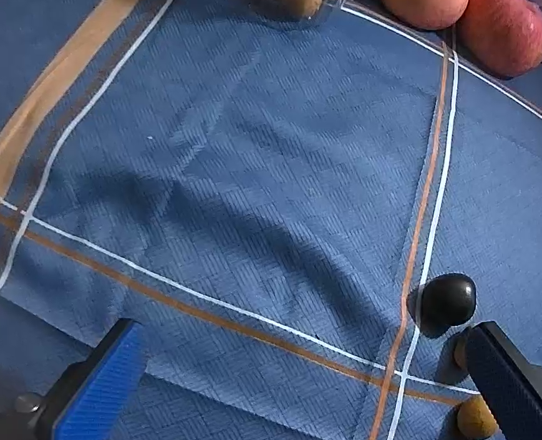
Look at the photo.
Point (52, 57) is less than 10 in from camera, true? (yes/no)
yes
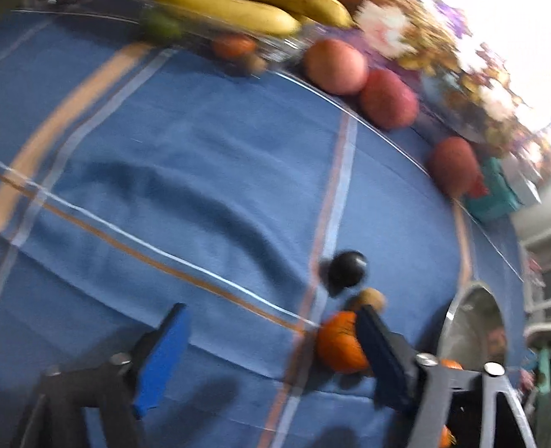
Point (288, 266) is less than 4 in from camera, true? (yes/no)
no
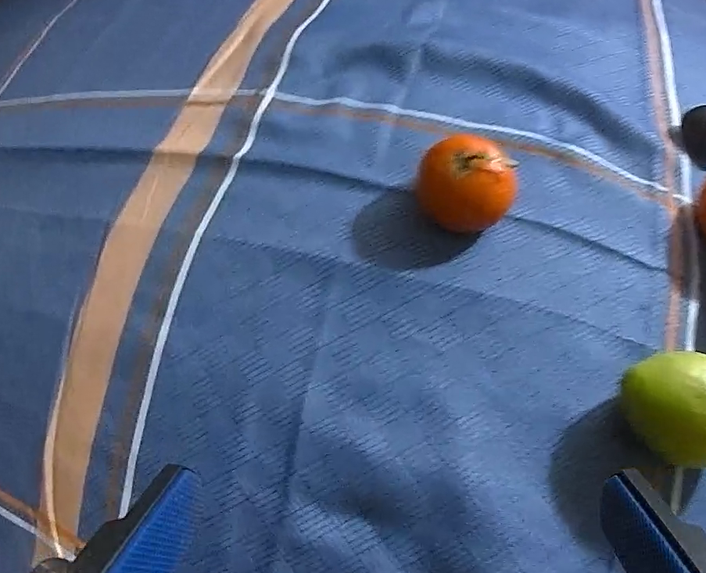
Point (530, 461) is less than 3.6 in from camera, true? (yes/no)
no
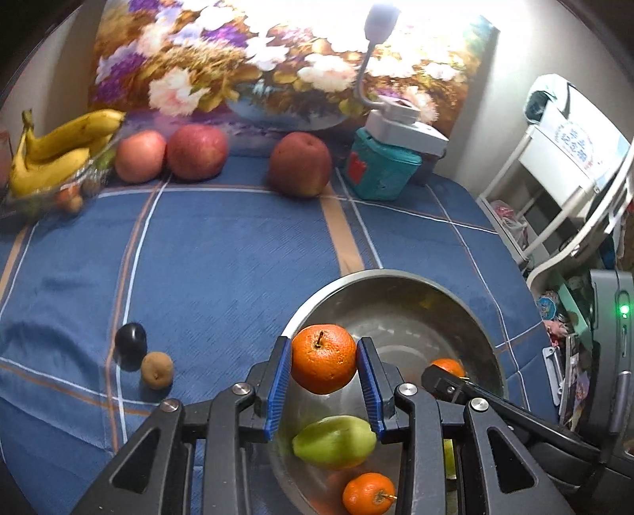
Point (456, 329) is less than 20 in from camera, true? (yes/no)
yes
